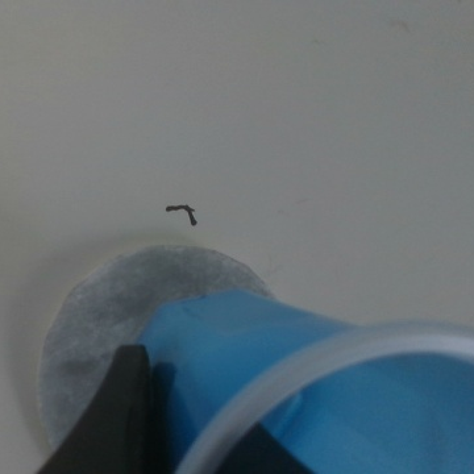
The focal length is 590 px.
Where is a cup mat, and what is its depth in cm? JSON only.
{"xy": [99, 323], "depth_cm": 19.5}
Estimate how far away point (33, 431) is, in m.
0.185
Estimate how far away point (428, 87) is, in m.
0.256
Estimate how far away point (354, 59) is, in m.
0.251
